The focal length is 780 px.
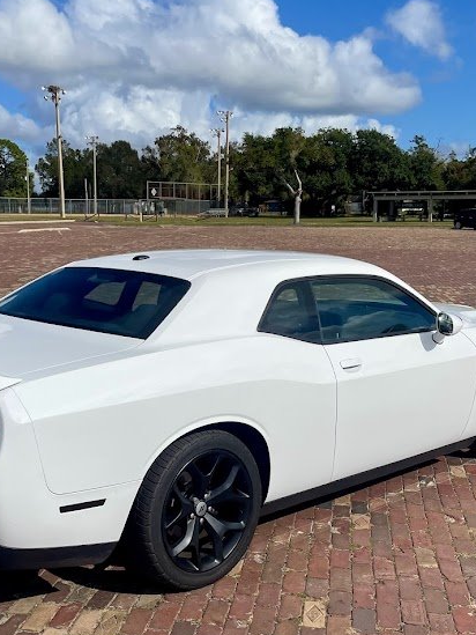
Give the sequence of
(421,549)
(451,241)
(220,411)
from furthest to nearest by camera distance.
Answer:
(451,241) → (421,549) → (220,411)

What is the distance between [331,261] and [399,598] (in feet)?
6.10

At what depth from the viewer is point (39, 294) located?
424 cm

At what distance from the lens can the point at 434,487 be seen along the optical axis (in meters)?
4.85

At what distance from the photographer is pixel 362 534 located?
4133 mm

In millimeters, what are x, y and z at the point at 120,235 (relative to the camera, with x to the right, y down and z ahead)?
(-5806, -4036, 38502)

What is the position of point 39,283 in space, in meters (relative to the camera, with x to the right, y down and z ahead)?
(-1.12, -0.19, 4.37)

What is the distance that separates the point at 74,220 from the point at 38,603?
211 ft

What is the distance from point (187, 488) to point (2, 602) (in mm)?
973

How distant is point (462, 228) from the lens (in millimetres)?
56906

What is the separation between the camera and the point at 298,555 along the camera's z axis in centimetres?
388

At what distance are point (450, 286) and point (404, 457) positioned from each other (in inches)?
503

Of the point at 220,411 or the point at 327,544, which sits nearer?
the point at 220,411

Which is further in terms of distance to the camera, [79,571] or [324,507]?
[324,507]

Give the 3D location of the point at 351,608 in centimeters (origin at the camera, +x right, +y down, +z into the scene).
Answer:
(50, 128, 338)

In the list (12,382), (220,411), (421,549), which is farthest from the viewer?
(421,549)

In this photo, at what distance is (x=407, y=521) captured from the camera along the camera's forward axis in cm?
433

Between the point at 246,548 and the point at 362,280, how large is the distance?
5.46 feet

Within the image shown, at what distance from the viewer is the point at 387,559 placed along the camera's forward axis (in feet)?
12.6

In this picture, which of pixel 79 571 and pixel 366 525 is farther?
pixel 366 525

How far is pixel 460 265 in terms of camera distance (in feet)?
74.4

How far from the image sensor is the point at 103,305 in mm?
3897

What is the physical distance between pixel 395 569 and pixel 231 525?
0.88 meters
